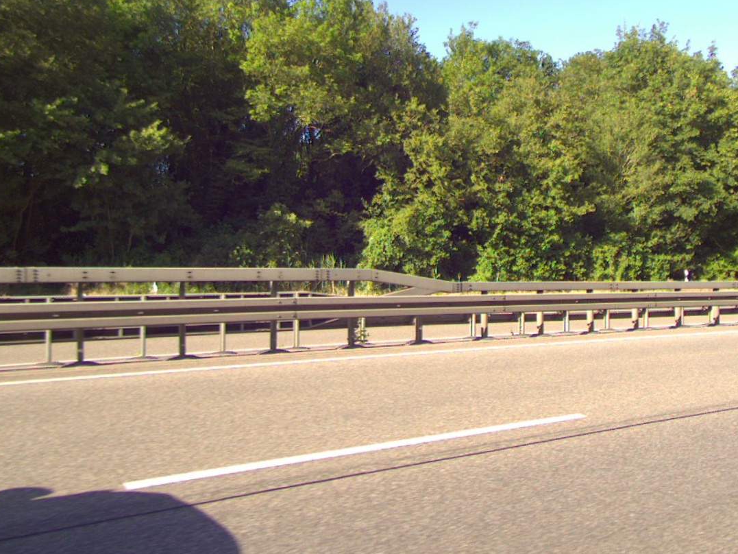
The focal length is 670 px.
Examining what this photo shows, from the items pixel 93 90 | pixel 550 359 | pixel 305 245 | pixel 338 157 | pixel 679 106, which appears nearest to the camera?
pixel 550 359

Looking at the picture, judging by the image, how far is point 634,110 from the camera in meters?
39.4

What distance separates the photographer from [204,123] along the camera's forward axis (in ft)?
105

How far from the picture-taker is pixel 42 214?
28.8 m

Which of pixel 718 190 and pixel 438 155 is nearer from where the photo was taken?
pixel 438 155

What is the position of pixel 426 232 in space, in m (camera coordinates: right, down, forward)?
(2.74, -2.06, 32.31)

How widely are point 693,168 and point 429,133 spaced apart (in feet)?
50.9

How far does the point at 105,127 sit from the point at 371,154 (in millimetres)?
13692

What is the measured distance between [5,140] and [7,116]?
158cm

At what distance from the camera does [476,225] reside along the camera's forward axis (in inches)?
1480

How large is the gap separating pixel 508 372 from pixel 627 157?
35.1 m

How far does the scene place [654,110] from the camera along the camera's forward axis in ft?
135

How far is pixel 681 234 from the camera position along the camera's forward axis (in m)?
40.5

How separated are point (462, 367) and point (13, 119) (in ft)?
69.9

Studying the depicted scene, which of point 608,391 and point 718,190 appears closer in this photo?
point 608,391

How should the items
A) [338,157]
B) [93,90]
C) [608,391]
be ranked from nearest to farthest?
[608,391]
[93,90]
[338,157]

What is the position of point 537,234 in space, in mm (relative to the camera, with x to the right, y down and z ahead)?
(8571, -2100, 34332)

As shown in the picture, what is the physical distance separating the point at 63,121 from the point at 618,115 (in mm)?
30419

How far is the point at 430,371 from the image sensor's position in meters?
8.03

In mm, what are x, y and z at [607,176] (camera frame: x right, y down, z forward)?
(13825, -5628, 39133)

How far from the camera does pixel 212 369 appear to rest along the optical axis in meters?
7.82

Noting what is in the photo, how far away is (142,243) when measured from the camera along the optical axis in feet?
87.6

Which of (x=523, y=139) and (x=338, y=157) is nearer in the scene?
(x=338, y=157)
